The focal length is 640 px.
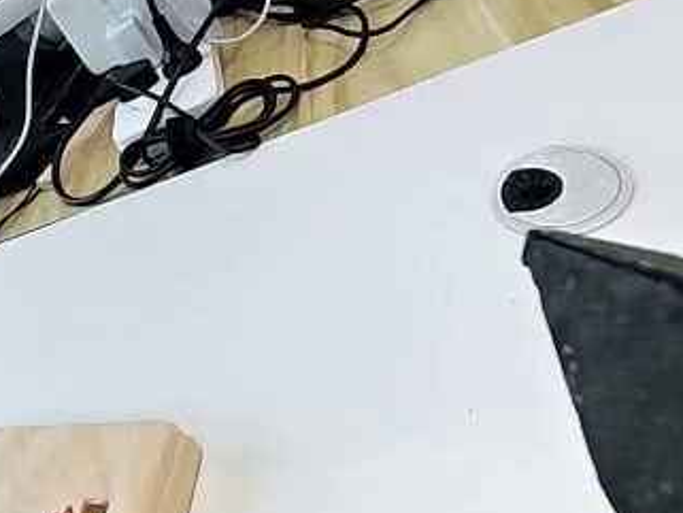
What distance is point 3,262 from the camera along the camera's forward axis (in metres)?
0.43

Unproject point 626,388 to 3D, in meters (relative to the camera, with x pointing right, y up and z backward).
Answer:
(0.032, -0.015, -0.081)

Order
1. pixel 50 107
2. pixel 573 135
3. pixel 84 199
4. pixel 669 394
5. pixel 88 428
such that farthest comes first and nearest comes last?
pixel 50 107 → pixel 84 199 → pixel 573 135 → pixel 88 428 → pixel 669 394

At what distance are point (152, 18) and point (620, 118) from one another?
1.140 ft

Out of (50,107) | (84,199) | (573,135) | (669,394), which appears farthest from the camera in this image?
(50,107)

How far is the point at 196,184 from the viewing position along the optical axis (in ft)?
1.36

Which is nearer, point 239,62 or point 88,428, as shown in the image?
point 88,428

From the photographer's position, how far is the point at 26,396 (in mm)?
336

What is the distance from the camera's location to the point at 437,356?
275mm

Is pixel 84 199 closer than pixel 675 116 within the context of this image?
No

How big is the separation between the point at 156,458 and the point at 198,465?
0.02 m

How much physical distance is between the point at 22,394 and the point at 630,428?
33.4 cm

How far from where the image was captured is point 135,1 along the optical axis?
48.5cm

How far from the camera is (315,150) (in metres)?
0.39

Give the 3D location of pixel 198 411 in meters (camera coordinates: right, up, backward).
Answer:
(-0.065, -0.071, -0.294)

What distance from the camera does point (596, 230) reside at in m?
0.29

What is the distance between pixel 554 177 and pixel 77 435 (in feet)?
0.81

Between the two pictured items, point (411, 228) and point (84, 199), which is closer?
point (411, 228)

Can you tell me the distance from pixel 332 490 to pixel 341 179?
0.17m

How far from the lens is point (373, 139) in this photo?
383mm

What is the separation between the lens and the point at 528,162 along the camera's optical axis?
0.33 metres

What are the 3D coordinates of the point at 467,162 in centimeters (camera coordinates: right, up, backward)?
(6.3, 4.9, -34.4)
